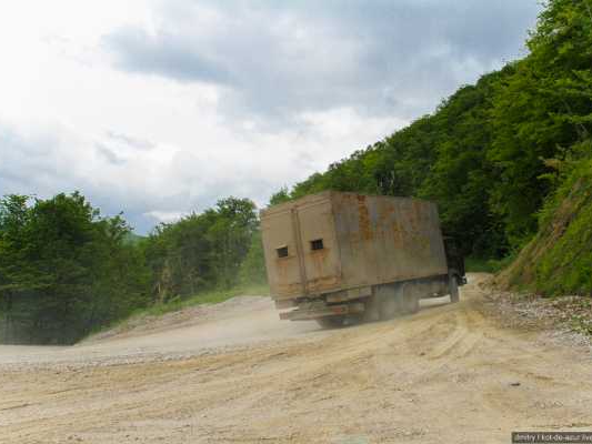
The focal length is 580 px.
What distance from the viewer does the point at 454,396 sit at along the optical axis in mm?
6204

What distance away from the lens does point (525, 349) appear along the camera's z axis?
895 centimetres

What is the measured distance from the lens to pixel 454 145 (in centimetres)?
5204

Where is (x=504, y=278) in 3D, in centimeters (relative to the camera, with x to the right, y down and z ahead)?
(877, 236, 2439)

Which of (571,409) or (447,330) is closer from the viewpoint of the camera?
(571,409)

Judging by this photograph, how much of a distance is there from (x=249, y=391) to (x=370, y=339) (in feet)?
16.8

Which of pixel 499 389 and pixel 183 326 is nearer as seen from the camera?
pixel 499 389

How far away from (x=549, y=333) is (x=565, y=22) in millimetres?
23900

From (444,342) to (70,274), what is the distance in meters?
34.4

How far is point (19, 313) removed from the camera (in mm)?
38973

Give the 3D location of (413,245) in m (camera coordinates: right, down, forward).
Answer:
(3.90, 0.79, 19.23)

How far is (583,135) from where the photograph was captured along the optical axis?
2916cm

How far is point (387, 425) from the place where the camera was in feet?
17.2

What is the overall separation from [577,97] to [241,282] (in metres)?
37.4

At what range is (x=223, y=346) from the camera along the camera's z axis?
13687 mm

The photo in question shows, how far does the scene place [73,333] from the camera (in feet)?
137

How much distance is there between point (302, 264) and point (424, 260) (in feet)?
17.7

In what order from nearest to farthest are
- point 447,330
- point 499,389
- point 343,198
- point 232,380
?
point 499,389 → point 232,380 → point 447,330 → point 343,198

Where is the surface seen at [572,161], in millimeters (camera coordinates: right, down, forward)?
(11354, -2485, 23809)

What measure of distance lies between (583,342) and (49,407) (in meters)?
7.77

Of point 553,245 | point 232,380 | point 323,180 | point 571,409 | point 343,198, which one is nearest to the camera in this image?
point 571,409

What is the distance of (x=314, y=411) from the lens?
19.8ft

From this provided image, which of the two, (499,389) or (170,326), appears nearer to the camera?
(499,389)
